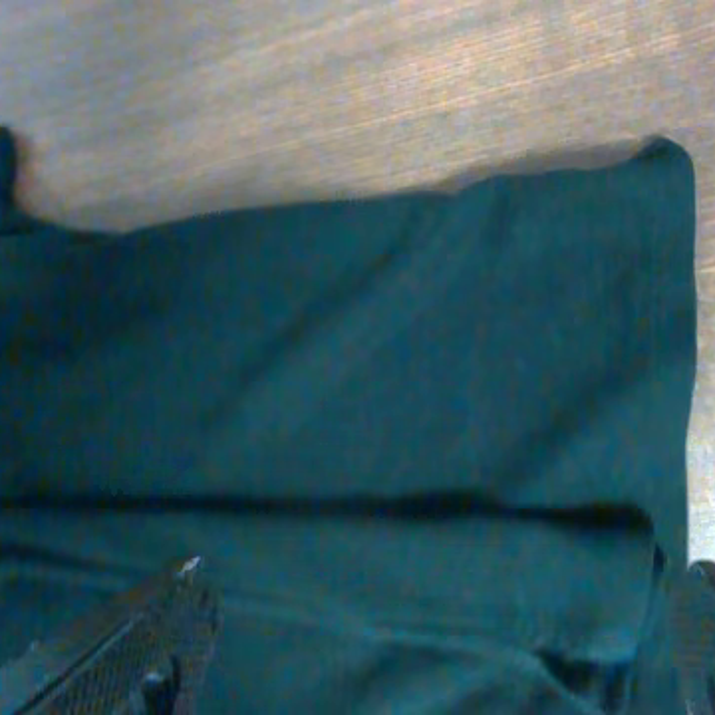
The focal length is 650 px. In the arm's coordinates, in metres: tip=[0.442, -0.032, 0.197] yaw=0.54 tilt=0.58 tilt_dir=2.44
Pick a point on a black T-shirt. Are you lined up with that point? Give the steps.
Black T-shirt: at (342, 396)
Spot straight below the gripper: (535, 483)
Offset right in the picture ≈ -0.092 m
Offset up in the picture ≈ 0.040 m
Picture right, in the arm's axes = (cos(yaw), sin(yaw)) = (cos(0.54), sin(0.54)) = (0.858, 0.514)
Picture up, in the arm's axes = (-sin(yaw), cos(yaw)) = (-0.514, 0.858)
Move = offset right * picture right + offset up * picture up = -0.092 * (0.858, 0.514) + 0.040 * (-0.514, 0.858) = (-0.099, -0.013) m
Goal = tip + move = (0.442, -0.032) + (-0.099, -0.013) = (0.343, -0.045) m
Length of the move = sqrt((-0.099)^2 + (-0.013)^2) = 0.100 m
Lined up (within 0.02 m)? 0.100 >= 0.02, so no
